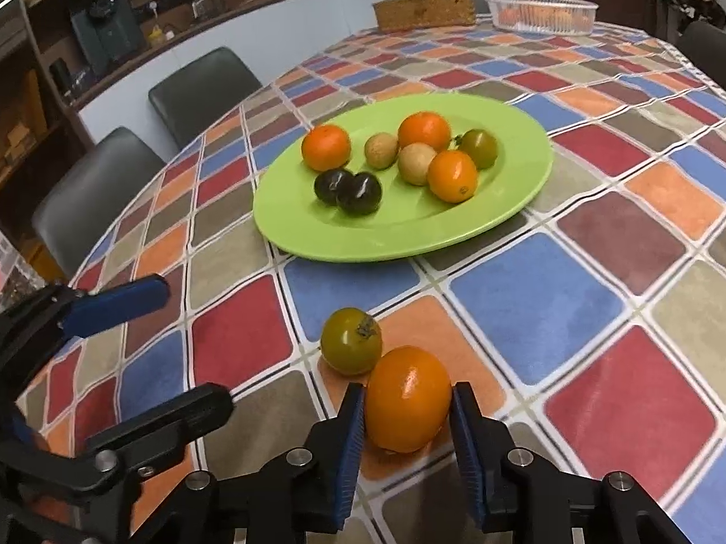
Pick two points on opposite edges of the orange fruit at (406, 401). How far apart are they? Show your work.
Physical size ≈ 3.8 cm
Edge pixels: (393, 451), (420, 348)
Size in pixels = √((420 − 393)² + (451 − 348)²) = 106 px
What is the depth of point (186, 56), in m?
0.75
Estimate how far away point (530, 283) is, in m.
0.17
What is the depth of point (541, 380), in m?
0.14
